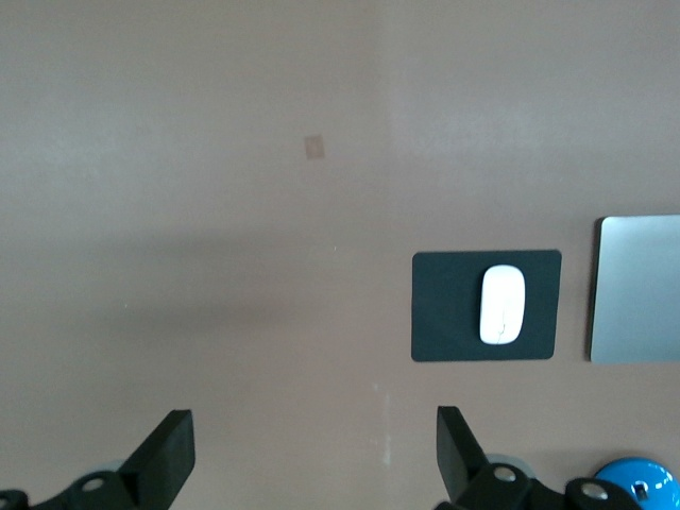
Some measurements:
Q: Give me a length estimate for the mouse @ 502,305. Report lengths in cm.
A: 11.3 cm.
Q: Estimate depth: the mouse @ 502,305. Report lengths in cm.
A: 55.9 cm.
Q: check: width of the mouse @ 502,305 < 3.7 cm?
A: No.
